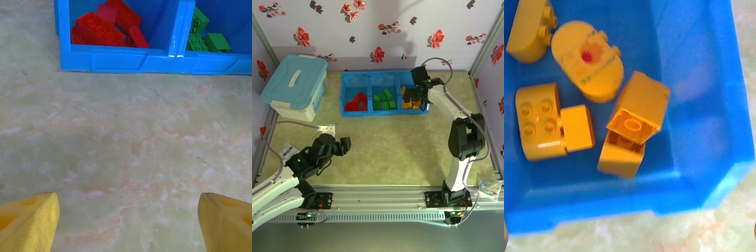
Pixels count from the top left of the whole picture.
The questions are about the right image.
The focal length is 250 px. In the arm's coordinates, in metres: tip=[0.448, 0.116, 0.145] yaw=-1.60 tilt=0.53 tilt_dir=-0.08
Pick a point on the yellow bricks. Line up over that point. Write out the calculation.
Yellow bricks: pixel (540, 122)
Going straight down, the gripper lands at: (626, 187)
Error right in the picture ≈ -0.066 m
Error up in the picture ≈ 0.051 m
Picture right, in the arm's axes = (cos(yaw), sin(yaw)) = (cos(-1.60), sin(-1.60)) = (-0.029, -1.000)
Picture up, in the arm's axes = (-sin(yaw), cos(yaw)) = (1.000, -0.029)
Move = error right · picture right + error up · picture up = -0.066 · (-0.029, -1.000) + 0.051 · (1.000, -0.029) = (0.053, 0.065) m
Goal = tip + move = (0.448, 0.116) + (0.053, 0.065) = (0.501, 0.181) m
Distance to move = √(0.053² + 0.065²) = 0.084 m
Lined up before moving (within 0.02 m)? 0.084 ≥ 0.02, so no
